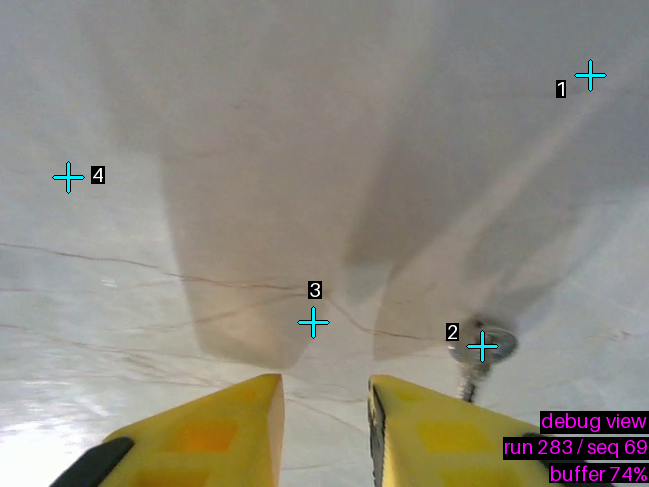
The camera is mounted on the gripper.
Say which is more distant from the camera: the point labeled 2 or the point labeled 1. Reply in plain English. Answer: The point labeled 2 is the more distant one.
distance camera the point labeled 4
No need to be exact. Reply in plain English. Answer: The point labeled 4 sits about 70 millimetres away.
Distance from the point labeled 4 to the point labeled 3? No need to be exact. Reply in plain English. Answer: About 57 millimetres.
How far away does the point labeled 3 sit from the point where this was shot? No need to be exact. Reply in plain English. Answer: About 92 millimetres from the camera.
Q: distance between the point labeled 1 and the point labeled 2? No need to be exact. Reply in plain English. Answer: Close to 63 millimetres.
